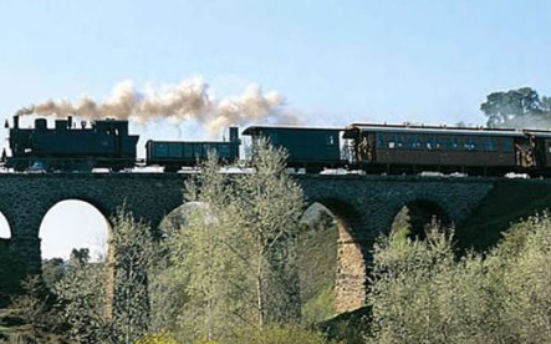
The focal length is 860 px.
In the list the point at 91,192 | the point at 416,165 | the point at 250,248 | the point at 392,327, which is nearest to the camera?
the point at 392,327

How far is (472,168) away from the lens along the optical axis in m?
59.8

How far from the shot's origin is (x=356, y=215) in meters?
53.8

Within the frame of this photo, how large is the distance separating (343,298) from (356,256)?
315cm

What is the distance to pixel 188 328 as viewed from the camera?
33.4m

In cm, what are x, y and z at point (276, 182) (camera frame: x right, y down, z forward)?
(5, 46, 3686)

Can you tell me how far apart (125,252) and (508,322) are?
19.8 metres

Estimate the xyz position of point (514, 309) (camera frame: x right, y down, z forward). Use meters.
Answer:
(7.86, 4.53, 28.52)

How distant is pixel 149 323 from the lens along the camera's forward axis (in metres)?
38.9

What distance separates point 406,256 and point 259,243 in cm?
585

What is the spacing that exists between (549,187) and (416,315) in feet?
112

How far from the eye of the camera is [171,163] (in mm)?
50301

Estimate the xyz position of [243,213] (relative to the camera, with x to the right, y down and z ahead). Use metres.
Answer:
(-1.30, 1.68, 34.63)

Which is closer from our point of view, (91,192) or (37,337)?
(37,337)

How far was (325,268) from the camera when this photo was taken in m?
69.3

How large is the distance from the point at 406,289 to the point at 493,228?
27.1 m

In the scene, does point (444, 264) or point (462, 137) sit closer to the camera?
point (444, 264)

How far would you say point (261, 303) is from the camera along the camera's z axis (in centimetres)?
3310

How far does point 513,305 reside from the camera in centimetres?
2850

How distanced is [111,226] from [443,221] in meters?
22.8

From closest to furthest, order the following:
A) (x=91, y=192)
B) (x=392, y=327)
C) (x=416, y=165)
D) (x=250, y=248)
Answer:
(x=392, y=327), (x=250, y=248), (x=91, y=192), (x=416, y=165)

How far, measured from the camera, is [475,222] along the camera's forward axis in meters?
56.7

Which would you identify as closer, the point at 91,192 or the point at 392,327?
the point at 392,327
